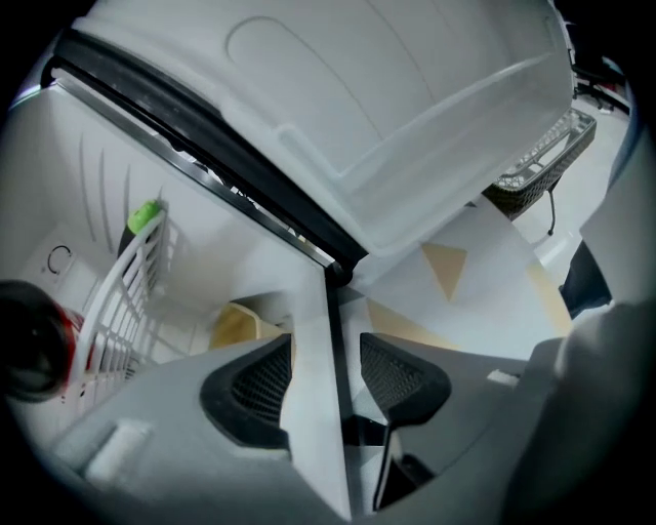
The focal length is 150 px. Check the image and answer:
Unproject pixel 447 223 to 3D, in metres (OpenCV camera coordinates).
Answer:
(0.145, -0.045, 0.158)

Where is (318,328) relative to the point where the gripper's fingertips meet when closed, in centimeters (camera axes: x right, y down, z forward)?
(-1.8, 1.8, 4.3)

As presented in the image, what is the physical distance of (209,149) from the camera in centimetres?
7.4

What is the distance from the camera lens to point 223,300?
0.697 feet

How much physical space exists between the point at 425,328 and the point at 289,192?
0.173 metres

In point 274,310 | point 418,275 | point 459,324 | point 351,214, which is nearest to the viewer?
point 351,214

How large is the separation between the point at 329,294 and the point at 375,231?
0.339 feet

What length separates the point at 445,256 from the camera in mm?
145

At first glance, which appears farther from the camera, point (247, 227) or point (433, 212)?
point (247, 227)

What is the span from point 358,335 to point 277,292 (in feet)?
0.393

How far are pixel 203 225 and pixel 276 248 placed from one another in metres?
0.075

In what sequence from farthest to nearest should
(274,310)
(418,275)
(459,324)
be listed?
1. (274,310)
2. (418,275)
3. (459,324)

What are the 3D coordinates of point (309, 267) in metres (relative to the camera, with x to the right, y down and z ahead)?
(-0.023, 0.009, 0.189)

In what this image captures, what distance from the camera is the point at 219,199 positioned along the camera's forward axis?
0.365 feet

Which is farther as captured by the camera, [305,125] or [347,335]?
[347,335]

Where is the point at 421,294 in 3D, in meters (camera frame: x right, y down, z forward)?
(0.099, 0.036, 0.146)

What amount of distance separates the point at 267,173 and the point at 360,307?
0.561 feet

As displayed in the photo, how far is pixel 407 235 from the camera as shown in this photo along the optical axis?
104mm

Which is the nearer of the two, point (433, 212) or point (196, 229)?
point (433, 212)

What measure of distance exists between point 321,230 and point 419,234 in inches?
3.39

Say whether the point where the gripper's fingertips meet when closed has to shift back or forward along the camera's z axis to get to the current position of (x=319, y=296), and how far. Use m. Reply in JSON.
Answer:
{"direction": "forward", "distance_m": 0.060}

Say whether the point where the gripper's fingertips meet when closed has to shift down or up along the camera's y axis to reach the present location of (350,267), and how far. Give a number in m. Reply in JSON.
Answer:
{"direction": "up", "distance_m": 0.044}

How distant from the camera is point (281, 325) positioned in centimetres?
17.7

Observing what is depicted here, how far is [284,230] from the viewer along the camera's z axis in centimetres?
16.3

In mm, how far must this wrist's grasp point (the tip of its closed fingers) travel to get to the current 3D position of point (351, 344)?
76

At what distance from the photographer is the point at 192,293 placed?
181 millimetres

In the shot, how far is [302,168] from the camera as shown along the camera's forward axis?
0.062m
